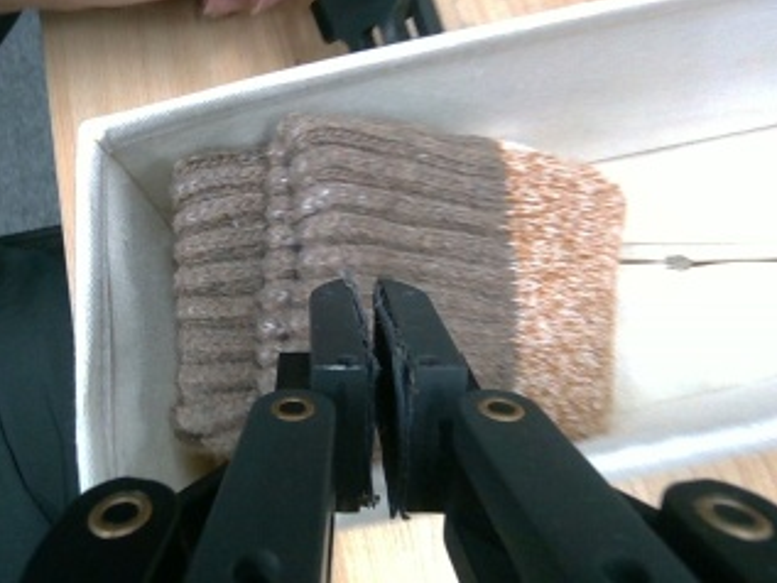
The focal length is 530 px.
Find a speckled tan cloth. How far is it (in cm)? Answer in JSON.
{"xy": [366, 199], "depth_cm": 13.6}
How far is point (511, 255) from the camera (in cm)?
14.9
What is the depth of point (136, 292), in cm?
14.5
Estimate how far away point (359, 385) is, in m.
0.076
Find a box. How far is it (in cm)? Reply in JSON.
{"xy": [667, 86], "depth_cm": 17.1}
